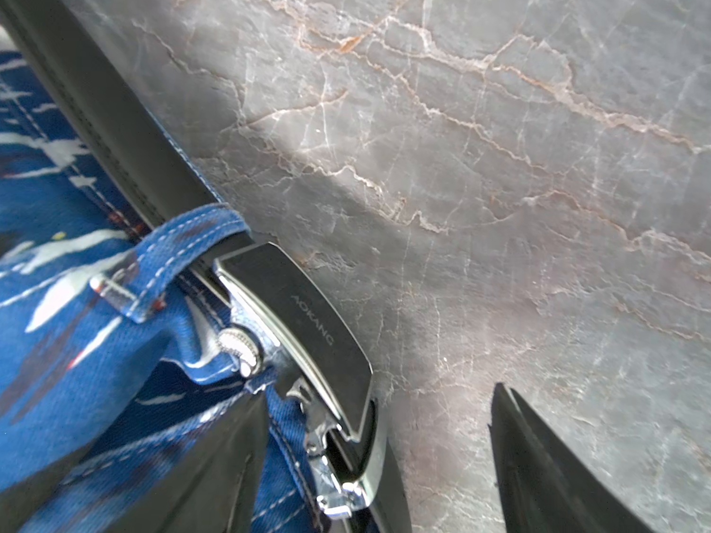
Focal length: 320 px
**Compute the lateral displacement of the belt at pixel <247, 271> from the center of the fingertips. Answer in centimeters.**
Maybe 3.7 cm left.

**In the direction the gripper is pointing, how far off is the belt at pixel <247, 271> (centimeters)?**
Close to 1.6 cm.

